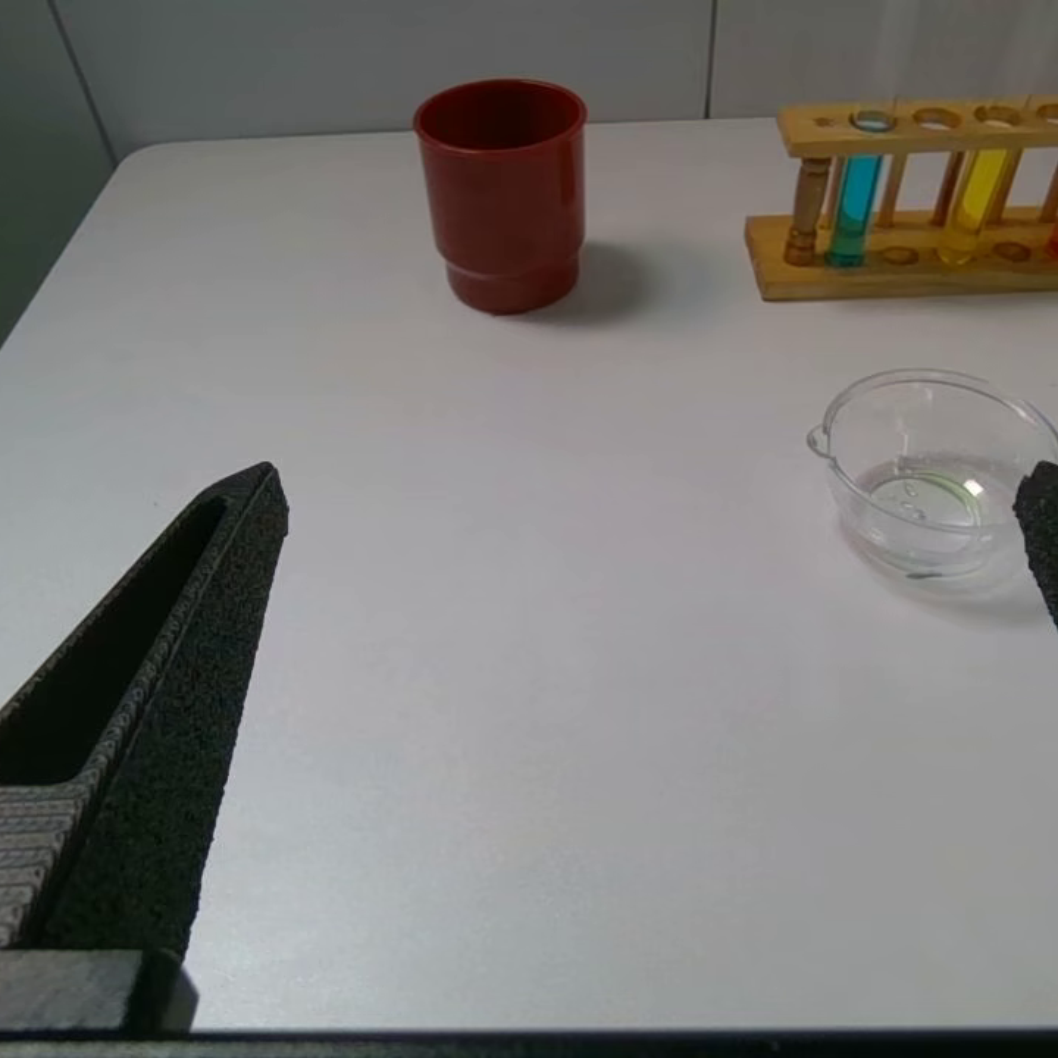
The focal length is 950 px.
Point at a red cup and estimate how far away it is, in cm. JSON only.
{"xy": [513, 244], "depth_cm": 45.5}
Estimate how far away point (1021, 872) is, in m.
0.28
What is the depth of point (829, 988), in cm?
26.4
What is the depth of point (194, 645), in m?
0.09
